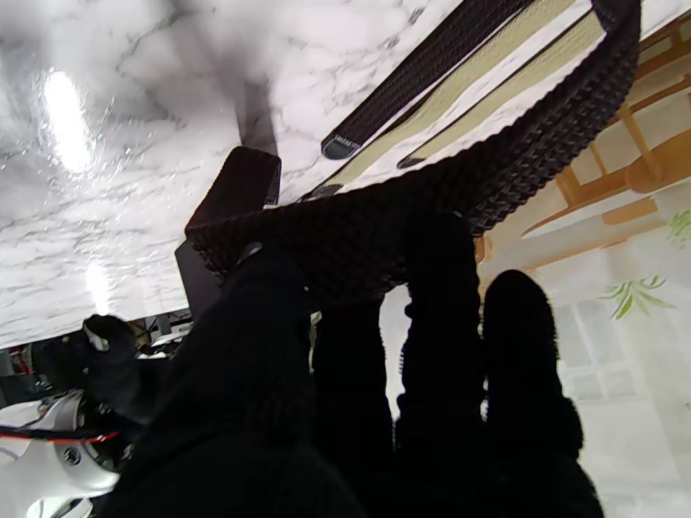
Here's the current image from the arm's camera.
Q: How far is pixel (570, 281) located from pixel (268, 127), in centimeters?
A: 49.6 cm
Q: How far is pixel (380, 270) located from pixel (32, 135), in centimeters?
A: 26.4 cm
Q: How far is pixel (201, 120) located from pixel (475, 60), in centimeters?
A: 22.8 cm
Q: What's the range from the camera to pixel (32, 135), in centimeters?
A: 26.1 cm
